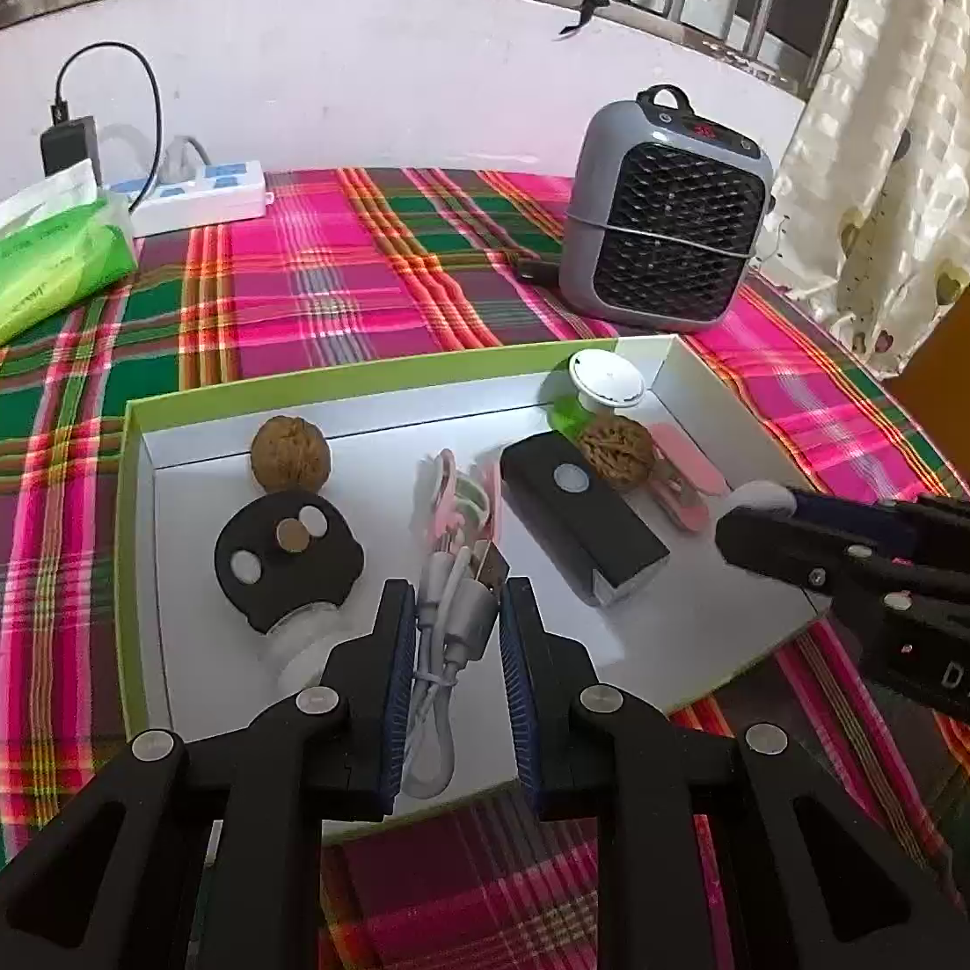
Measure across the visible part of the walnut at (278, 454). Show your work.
Physical size ≈ 2.7 cm
Opposite edges: (250, 454), (330, 454)
Apparent size = 330 − 250 = 80 px
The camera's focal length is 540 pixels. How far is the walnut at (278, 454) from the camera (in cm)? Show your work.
Depth = focal length × physical size / apparent size = 540 × 2.7 / 80 = 18.2 cm
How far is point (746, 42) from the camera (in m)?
0.457
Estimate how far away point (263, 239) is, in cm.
32.7
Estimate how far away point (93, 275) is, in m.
0.242
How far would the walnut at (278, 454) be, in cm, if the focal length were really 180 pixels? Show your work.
Depth = focal length × physical size / apparent size = 180 × 2.7 / 80 = 6.1 cm
